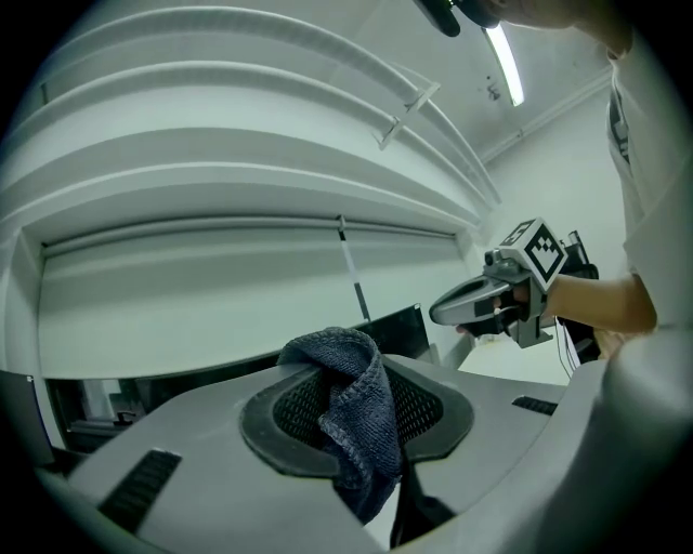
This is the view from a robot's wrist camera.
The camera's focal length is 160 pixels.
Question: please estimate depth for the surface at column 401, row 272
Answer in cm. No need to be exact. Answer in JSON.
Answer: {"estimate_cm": 113}

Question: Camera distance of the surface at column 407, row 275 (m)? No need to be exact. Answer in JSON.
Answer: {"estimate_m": 1.16}

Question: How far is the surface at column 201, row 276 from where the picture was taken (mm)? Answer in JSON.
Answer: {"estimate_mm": 522}

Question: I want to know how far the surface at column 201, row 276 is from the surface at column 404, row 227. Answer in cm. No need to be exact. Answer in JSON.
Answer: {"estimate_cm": 137}

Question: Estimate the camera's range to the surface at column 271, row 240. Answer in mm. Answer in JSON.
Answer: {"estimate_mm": 729}

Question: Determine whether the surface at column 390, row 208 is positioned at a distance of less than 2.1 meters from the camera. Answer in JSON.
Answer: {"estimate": true}

